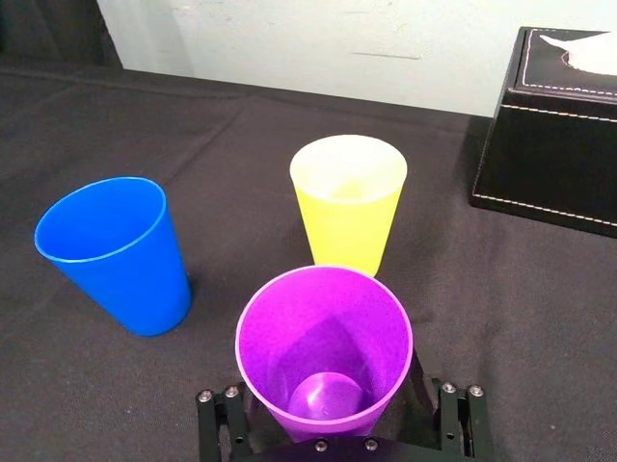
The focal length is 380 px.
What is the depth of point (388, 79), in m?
0.67
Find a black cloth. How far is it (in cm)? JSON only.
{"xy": [97, 386], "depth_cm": 21.3}
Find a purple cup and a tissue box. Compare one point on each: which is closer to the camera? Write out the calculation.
Purple cup: pixel (325, 357), depth ≈ 19.8 cm
Tissue box: pixel (559, 126), depth ≈ 23.3 cm
Depths: 19.8 < 23.3
Answer: purple cup
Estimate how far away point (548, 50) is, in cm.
27.1
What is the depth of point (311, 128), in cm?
39.7
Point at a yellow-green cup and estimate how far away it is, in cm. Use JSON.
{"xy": [347, 202], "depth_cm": 18.6}
